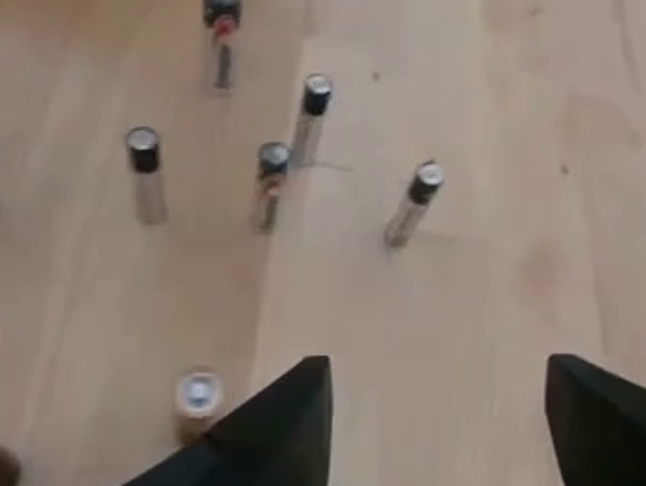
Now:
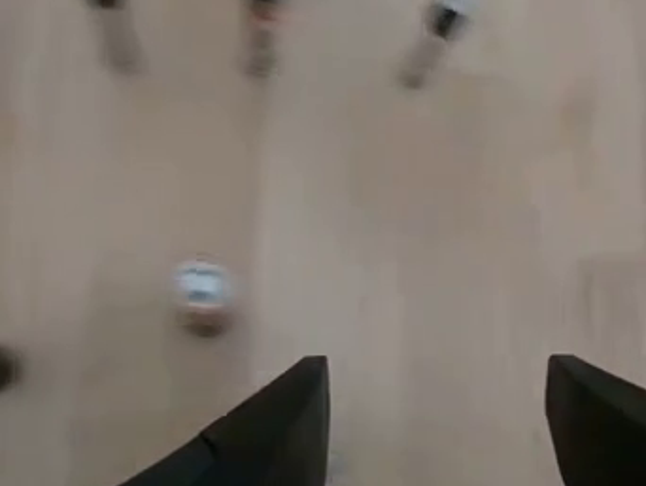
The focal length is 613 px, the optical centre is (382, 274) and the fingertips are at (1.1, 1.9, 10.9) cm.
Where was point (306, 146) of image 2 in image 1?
[301, 290]
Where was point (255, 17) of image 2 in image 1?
[265, 185]
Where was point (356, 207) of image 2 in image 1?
[341, 343]
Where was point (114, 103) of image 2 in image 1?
[141, 250]
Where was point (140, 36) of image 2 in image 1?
[167, 197]
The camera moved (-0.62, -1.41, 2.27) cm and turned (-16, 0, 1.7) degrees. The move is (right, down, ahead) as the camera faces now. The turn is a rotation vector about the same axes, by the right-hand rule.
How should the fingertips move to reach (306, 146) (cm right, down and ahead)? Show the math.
Match in image 1: (301, 290)
Lens distortion: small
Without the rotation = (301, 290) rotated by (16, 0, -1.7) degrees = (296, 118)
Shift in y = 118 - 146 = -28 px
Pixels from centre = 118 - 274 = -156 px
Depth = (focal length · move down - pixels from centre · move ahead) / shift = (613 · (-1.41) - (-156) · 2.27) / (-28) = (-864.33 - (-354.12)) / (-28) = -510.21 / (-28) = 18.2 cm
Right of the camera = (x - centre x) · depth / focal length = (306 - 382) · 18.2 / 613 = -2.3 cm
Down from the camera = (y - centre y) · depth / focal length = (146 - 274) · 18.2 / 613 = -3.8 cm
From the fingertips = (right, down, depth) - fingertips = (-2.3, -3.8, 18.2) - (1.1, 1.9, 10.9) = (-3.4, -5.7, 7.3) cm
Would closing now pinch that exact spot? no
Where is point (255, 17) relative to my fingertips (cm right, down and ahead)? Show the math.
Match in image 1: (265, 185)
Lens distortion: small
Without the rotation = (265, 185) rotated by (16, 0, -1.7) degrees = (250, 2)
Shift in y = 2 - 17 = -15 px
Pixels from centre = 2 - 274 = -272 px
Depth = (focal length · move down - pixels from centre · move ahead) / shift = (613 · (-1.41) - (-272) · 2.27) / (-15) = (-864.33 - (-617.44)) / (-15) = -246.89 / (-15) = 16.5 cm
Right of the camera = (x - centre x) · depth / focal length = (255 - 382) · 16.5 / 613 = -3.4 cm
Down from the camera = (y - centre y) · depth / focal length = (17 - 274) · 16.5 / 613 = -6.9 cm
From the fingertips = (right, down, depth) - fingertips = (-3.4, -6.9, 16.5) - (1.1, 1.9, 10.9) = (-4.5, -8.8, 5.6) cm
Would closing now pinch that exact spot? no
